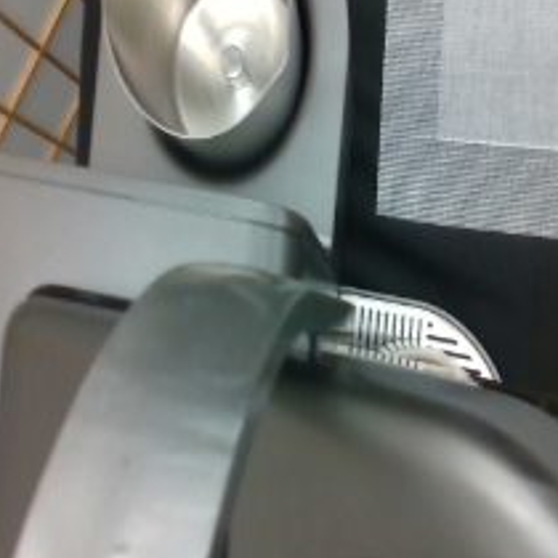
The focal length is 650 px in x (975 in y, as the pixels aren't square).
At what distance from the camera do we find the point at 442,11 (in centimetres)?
48.0

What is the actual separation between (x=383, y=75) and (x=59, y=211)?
309 mm

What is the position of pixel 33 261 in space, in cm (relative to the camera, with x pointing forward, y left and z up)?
(22.9, 8.5, 0.4)

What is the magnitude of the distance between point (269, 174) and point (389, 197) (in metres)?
0.150

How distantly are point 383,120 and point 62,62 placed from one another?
0.536m

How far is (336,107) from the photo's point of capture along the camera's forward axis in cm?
35.2

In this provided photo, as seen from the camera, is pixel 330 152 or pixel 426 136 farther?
pixel 426 136

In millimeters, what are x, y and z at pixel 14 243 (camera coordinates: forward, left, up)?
(230, 92, 8)

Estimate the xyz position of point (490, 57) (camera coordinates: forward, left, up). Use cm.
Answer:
(47.4, -15.2, 10.7)

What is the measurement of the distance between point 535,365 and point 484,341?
3.5 cm

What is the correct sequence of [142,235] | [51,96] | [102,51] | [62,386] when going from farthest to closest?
[51,96] > [102,51] > [142,235] > [62,386]

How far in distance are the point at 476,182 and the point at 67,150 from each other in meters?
0.651

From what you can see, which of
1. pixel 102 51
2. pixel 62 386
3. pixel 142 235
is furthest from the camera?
pixel 102 51

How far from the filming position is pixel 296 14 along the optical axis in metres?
0.345

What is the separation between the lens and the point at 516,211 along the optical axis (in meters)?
0.466

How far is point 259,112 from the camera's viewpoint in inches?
12.57

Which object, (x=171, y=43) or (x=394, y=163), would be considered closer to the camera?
(x=171, y=43)

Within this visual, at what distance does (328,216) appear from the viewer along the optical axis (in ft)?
1.145

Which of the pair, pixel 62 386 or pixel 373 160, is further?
pixel 373 160

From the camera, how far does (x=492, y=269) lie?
18.33 inches

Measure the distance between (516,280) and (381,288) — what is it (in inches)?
3.71

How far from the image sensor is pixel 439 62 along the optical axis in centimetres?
47.9

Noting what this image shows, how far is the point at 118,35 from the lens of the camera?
1.122ft
